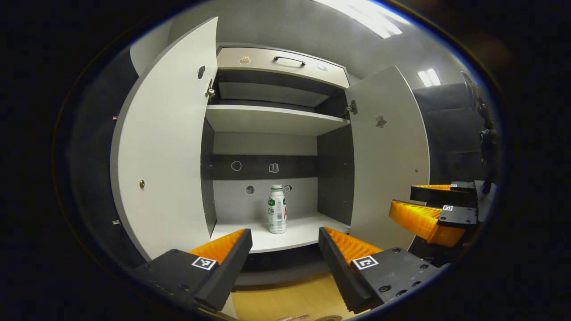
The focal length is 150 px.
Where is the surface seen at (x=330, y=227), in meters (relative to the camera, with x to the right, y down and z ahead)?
(0.177, 0.281, 0.480)

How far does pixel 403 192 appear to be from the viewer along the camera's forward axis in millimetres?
257

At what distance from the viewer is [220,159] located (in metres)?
0.558

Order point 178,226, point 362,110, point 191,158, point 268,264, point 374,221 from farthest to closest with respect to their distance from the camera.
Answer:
point 268,264 > point 362,110 > point 374,221 > point 191,158 > point 178,226

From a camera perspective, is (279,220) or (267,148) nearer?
(279,220)

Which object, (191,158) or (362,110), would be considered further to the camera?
(362,110)

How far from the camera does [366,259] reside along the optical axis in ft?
0.207

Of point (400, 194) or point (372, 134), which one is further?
point (372, 134)

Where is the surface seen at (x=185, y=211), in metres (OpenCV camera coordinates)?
(-0.171, 0.096, 0.189)

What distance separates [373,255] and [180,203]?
254mm

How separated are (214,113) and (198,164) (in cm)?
18.9

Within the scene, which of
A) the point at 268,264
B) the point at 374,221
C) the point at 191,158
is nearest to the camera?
the point at 191,158

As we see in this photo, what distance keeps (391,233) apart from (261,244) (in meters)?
0.386

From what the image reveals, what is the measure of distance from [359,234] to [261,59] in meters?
0.749

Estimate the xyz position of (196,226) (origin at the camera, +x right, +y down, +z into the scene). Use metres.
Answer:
(-0.181, 0.146, 0.222)

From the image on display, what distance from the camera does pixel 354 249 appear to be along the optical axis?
88mm

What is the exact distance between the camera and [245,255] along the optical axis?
0.116m

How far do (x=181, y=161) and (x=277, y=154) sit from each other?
0.464 metres

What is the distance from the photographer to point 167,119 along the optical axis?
0.130m

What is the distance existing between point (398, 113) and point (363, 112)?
0.137m

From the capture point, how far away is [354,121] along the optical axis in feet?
1.404

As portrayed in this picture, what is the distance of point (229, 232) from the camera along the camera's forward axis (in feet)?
1.409

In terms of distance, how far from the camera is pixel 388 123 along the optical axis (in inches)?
11.70
